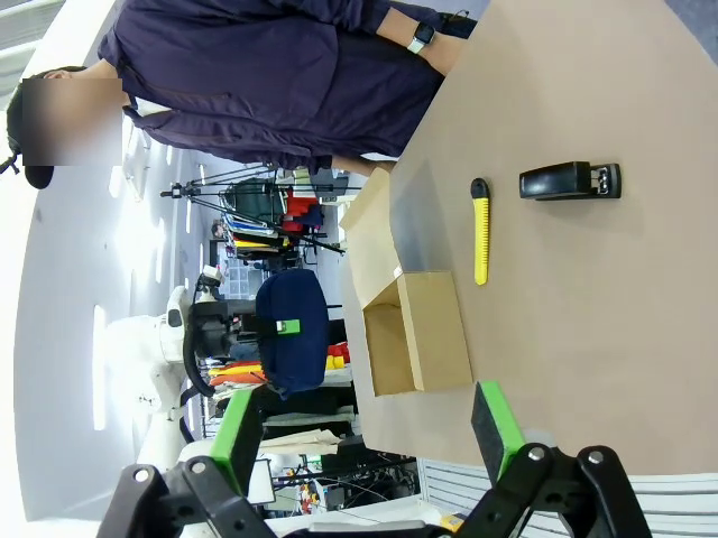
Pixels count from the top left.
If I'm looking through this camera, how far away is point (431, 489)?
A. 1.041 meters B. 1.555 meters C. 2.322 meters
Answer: A
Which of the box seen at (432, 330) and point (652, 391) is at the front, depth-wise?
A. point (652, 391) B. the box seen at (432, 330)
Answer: A
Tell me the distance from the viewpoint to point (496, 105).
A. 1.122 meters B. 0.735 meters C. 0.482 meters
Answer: C
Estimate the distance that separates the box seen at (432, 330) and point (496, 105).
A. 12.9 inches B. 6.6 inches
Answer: A
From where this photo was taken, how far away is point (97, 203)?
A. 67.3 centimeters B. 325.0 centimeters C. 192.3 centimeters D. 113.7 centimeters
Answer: B
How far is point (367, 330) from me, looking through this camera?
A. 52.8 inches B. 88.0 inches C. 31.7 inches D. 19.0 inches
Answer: C
